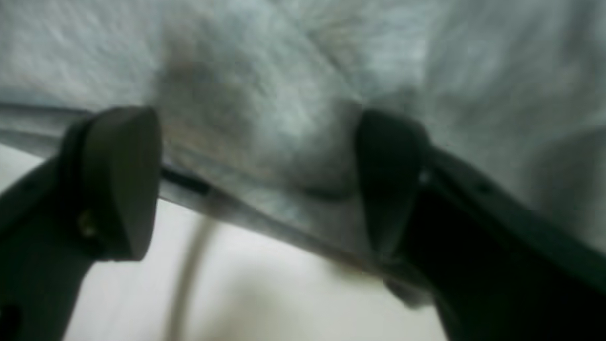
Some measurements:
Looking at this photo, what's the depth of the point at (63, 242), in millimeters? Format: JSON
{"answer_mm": 70}
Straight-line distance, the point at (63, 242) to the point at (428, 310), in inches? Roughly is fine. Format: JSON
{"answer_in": 6}
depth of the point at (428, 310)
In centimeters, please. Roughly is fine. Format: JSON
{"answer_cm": 17}
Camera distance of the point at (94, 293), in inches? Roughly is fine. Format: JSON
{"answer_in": 8}
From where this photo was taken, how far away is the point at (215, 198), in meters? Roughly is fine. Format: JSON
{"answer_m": 0.18}
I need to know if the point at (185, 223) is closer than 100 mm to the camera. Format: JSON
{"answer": false}
